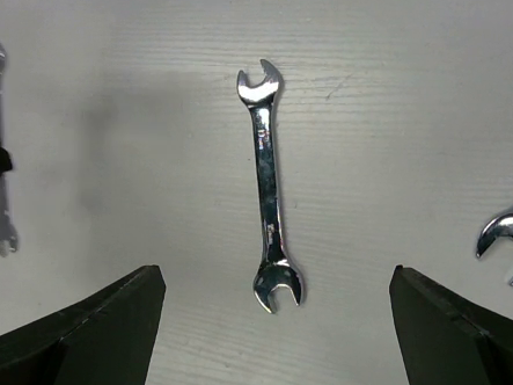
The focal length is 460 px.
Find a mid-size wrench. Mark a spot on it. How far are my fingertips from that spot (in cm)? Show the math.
Where the fingertips would meet: pixel (273, 276), depth ≈ 14.9 cm
Mid-size wrench: pixel (276, 273), depth ≈ 28.3 cm
Forward = object depth − fingertip depth = 28.3 − 14.9 = 13.4 cm
Right of the fingertips ≈ 0.1 cm
Down from the fingertips ≈ 1.6 cm
Straight-line distance = √(forward² + right² + down²) = √(13.4² + 0.1² + 1.6²) = 13.5 cm
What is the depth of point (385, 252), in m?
0.263
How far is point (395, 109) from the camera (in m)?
0.262
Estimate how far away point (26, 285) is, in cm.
35.3
